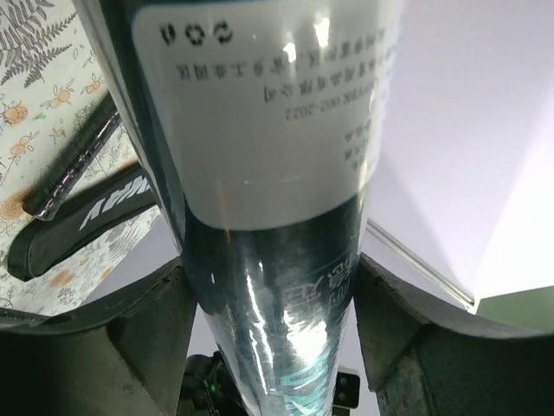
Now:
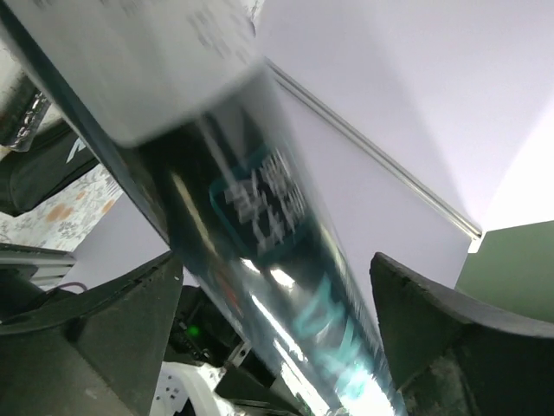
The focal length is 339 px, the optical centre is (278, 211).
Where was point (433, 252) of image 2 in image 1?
hidden
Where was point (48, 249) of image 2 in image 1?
[44, 315]
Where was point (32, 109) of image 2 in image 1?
[62, 184]
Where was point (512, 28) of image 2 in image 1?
[478, 117]
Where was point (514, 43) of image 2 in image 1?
[481, 130]
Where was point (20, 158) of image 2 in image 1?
[42, 226]
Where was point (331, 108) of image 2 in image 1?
hidden
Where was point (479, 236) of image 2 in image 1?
[472, 303]
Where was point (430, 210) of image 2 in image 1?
[422, 278]
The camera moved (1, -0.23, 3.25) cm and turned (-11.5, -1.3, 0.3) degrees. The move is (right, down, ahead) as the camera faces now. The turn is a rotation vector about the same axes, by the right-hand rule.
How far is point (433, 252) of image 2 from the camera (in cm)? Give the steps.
In image 1: hidden, so can't triangulate
Depth ≈ 106.0 cm
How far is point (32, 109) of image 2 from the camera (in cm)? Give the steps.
In image 1: (62, 184)
Lens distortion: small
Corrected for the turn = (62, 184) rotated by (11.5, 1.3, -0.3) degrees = (65, 116)
Parallax in x = 65 - 32 = 33 px
Pixels from centre = 65 - 278 = -213 px
Depth = (focal length · move right - pixels from centre · move ahead) / parallax = (339 · 1 - (-213) · 3.25) / 33 = (339 - (-692.25)) / 33 = 1031.25 / 33 = 31.2 cm
